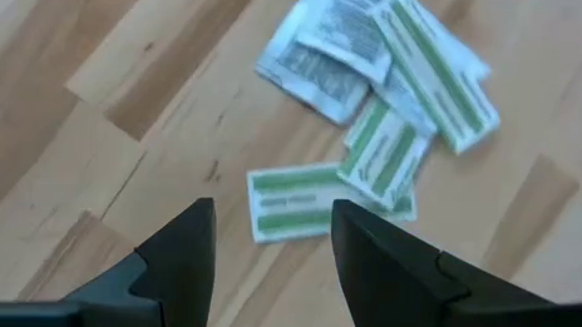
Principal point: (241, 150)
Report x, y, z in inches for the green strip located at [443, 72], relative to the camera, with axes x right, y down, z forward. (4.3, -1.7, 8.6)
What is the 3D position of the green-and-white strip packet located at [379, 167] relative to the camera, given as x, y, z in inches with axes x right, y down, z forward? (2.8, 0.4, 8.3)
